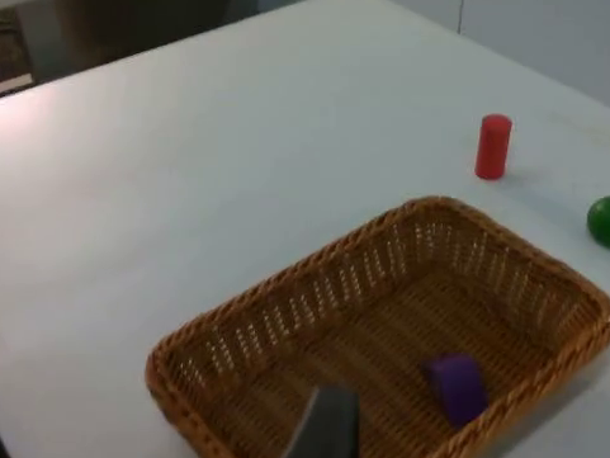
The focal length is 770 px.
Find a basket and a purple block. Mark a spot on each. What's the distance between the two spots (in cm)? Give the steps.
Basket: pixel (431, 281), depth ≈ 64.7 cm
Purple block: pixel (454, 376), depth ≈ 52.9 cm
Difference in the image plane ≈ 5.7 cm
Depth difference = 64.7 − 52.9 = 11.8 cm
Total distance = √(difference in the image plane² + depth difference²) = √(5.7² + 11.8²) = 13.1 cm
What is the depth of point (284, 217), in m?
0.728
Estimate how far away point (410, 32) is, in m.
1.045
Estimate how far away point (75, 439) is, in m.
0.538
